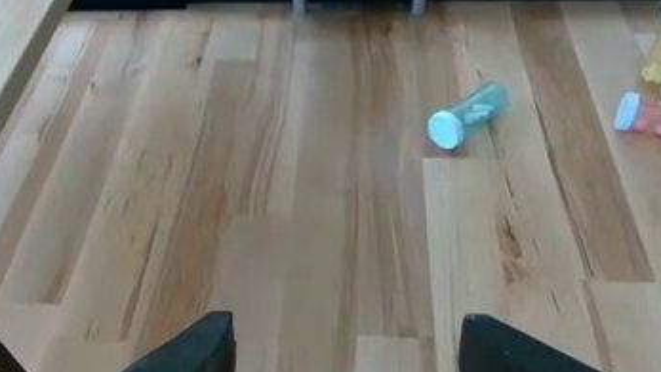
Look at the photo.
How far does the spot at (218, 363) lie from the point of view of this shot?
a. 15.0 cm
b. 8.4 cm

b. 8.4 cm

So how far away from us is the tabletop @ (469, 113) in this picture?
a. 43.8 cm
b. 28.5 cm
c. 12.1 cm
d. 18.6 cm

a. 43.8 cm

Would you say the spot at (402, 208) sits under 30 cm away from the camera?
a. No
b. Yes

a. No

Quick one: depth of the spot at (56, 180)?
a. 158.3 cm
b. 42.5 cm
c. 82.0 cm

b. 42.5 cm

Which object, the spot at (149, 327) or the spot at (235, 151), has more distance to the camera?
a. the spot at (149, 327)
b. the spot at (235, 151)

b. the spot at (235, 151)

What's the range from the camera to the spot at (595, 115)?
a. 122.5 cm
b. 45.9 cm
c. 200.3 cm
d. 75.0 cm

b. 45.9 cm

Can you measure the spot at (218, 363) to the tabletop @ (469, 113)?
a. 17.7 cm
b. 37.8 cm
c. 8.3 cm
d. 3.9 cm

b. 37.8 cm

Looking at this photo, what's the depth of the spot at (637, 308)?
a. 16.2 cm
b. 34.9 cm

b. 34.9 cm

